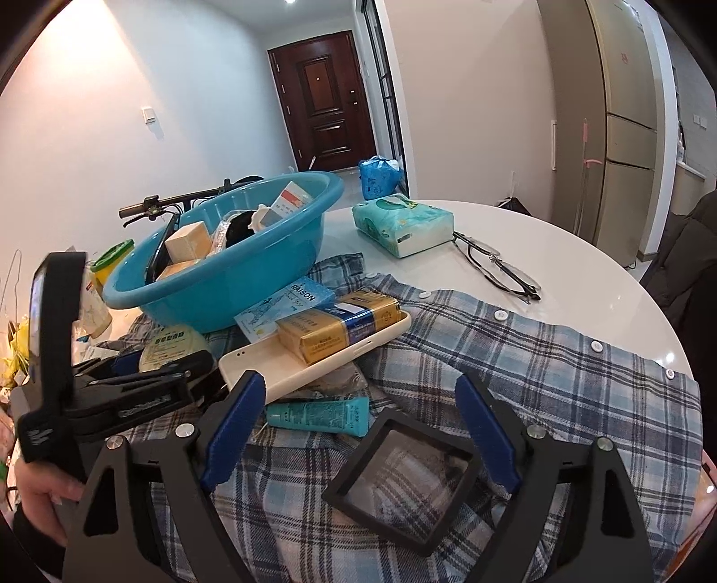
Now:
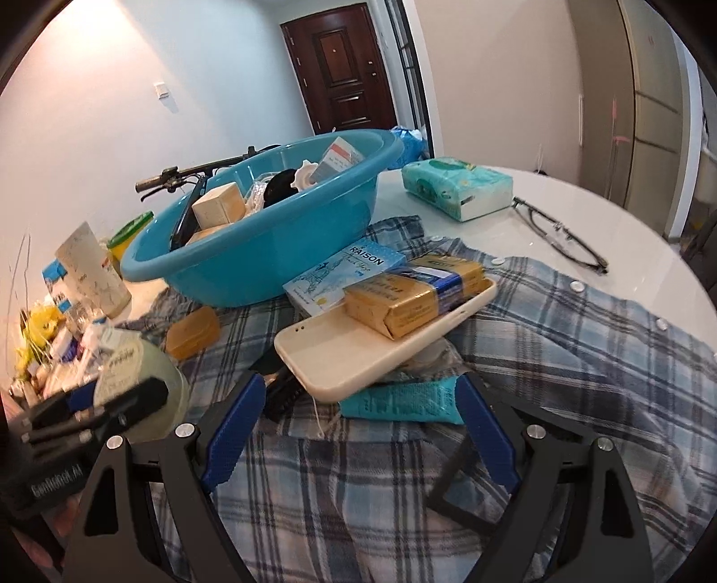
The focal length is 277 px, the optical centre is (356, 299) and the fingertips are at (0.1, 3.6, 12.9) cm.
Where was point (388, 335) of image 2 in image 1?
[303, 361]
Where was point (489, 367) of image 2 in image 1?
[395, 390]
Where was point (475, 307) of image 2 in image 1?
[383, 338]
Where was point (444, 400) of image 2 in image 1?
[350, 416]
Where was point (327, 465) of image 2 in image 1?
[255, 464]
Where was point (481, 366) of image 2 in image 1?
[389, 389]
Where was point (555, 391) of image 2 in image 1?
[454, 412]
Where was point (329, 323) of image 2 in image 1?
[263, 349]
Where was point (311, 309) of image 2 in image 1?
[251, 338]
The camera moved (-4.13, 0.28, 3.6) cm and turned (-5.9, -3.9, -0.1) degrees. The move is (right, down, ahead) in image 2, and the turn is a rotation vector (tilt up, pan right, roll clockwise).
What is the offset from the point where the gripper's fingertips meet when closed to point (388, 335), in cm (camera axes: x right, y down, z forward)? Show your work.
Same point in image 1: (303, 361)
Lens distortion: small
Without the rotation = (303, 361) rotated by (5.9, 3.9, 0.1) degrees = (323, 331)
Shift in x = 323 - 388 = -65 px
Pixels from centre = 323 - 356 = -33 px
Depth = (focal length * move right - pixels from centre * move ahead) / shift = (277 * (-4.13) - (-33) * 3.6) / (-65) = (-1144.01 - (-118.8)) / (-65) = -1025.21 / (-65) = 15.8 cm
Right of the camera = (x - centre x) * depth / focal length = (388 - 356) * 15.8 / 277 = 1.8 cm
Down from the camera = (y - centre y) * depth / focal length = (335 - 299) * 15.8 / 277 = 2.1 cm
From the fingertips = (right, down, depth) - fingertips = (1.8, 2.1, 15.8) - (0.1, 3.6, 12.9) = (1.7, -1.5, 2.9) cm
Is that point where the fingertips would close? no
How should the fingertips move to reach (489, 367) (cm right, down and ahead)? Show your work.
Same point in image 1: (395, 390)
Lens distortion: too large to triangulate
Depth ≈ 14.9 cm
Right of the camera ≈ 8.0 cm
Down from the camera ≈ 4.1 cm
From the fingertips = (right, down, depth) - fingertips = (8.0, 4.1, 14.9) - (0.1, 3.6, 12.9) = (7.9, 0.5, 2.0) cm
Is that point where the fingertips would close? no
